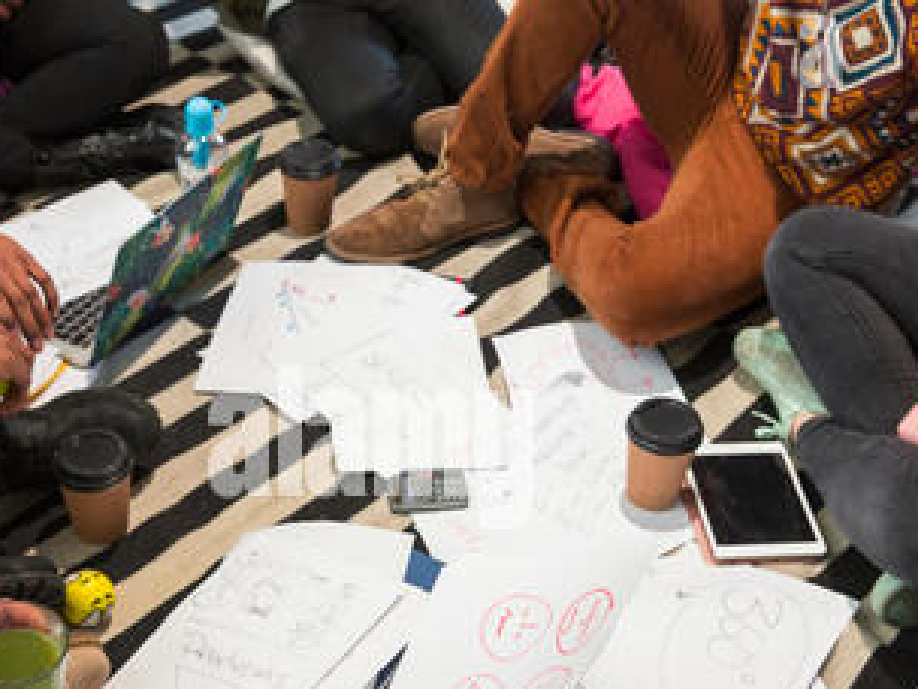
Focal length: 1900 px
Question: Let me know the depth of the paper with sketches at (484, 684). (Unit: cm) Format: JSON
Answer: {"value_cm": 174}

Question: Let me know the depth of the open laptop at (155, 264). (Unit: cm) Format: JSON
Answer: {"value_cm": 227}

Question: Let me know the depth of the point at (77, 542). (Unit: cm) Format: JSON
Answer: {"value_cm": 215}

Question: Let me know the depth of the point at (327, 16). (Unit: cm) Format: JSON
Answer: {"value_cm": 270}

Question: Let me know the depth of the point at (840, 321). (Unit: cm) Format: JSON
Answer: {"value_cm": 215}

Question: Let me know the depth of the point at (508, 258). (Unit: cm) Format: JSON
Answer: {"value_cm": 255}

